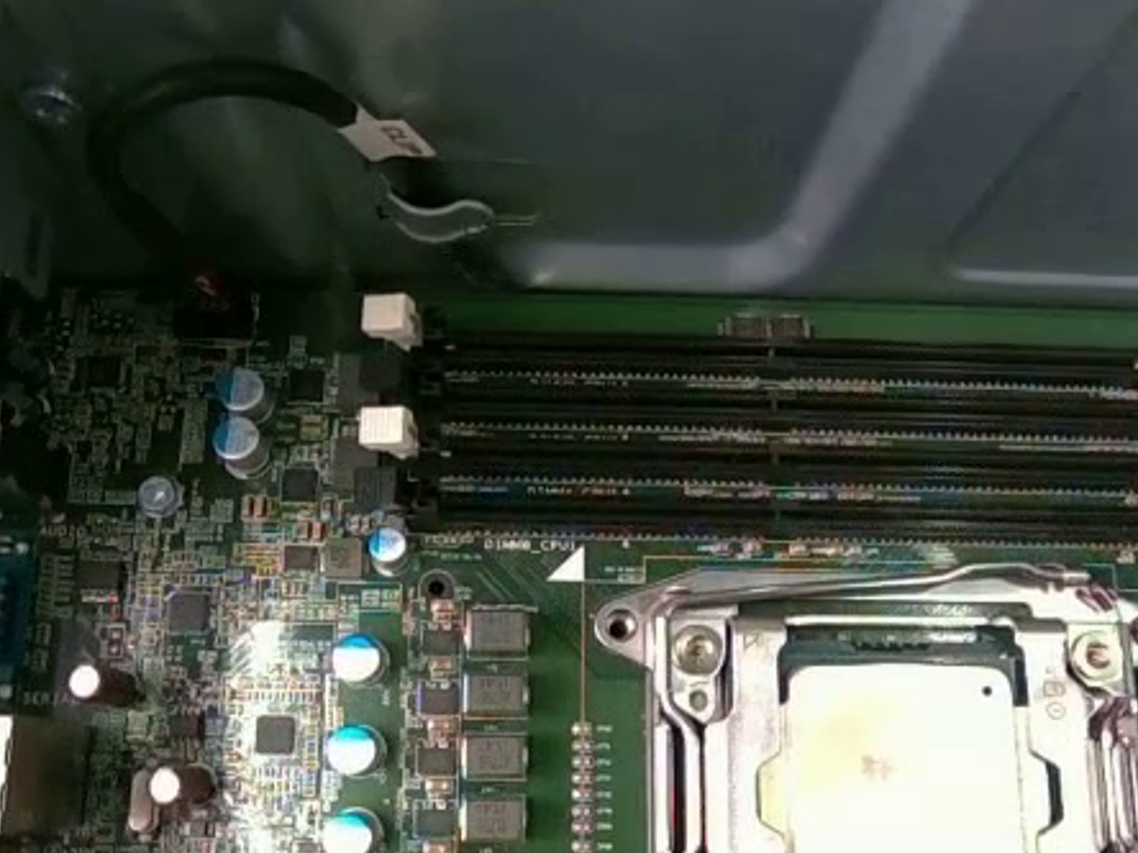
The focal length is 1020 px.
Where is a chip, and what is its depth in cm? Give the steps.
Position in the image: (493, 759)
Edge pixels: (462, 756), (526, 756)
Size in the image = 526 - 462 = 64 px
Physical size ≈ 1.0 cm
Distance = focal length * physical size / size in the image = 1020 * 1.0 / 64 = 15.9 cm
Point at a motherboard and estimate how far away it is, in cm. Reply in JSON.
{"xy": [380, 774], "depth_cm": 17.1}
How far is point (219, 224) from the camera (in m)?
0.170
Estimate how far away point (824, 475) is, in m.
0.183
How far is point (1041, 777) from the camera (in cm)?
16.9
